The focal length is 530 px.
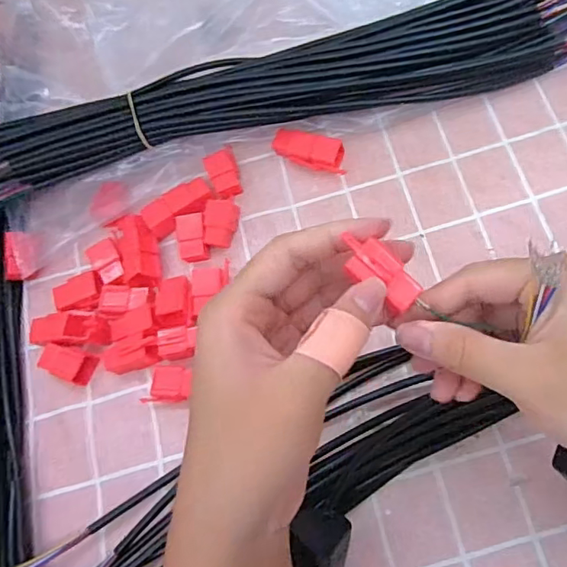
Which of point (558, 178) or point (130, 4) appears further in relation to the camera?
point (130, 4)

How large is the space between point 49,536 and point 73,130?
10.40 inches

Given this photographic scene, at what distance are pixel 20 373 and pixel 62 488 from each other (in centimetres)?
8.3

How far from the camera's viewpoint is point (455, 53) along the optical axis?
366 mm

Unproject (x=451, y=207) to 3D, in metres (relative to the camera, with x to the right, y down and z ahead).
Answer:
(0.117, -0.053, 0.349)

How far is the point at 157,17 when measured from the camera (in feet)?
1.398

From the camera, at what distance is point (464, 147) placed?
0.360 metres

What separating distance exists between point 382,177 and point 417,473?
19.7 centimetres

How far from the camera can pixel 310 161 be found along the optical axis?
1.219ft

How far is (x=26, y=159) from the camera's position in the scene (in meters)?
0.397

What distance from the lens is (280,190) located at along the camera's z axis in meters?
0.384

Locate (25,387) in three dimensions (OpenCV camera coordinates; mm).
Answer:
(-162, 66, 380)

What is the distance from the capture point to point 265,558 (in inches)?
8.03

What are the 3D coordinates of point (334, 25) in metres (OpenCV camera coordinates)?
(0.041, -0.196, 0.394)

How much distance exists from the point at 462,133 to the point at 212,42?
0.201 m

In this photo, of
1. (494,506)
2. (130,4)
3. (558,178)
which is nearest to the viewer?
(494,506)

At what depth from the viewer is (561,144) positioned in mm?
342

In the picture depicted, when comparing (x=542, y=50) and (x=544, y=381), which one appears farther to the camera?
(x=542, y=50)

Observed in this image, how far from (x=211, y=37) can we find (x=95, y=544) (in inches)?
13.74

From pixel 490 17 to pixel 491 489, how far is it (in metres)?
0.316

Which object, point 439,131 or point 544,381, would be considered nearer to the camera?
point 544,381

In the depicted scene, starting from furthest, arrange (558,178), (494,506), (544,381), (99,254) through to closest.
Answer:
(99,254)
(558,178)
(494,506)
(544,381)

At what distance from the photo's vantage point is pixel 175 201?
0.383 metres
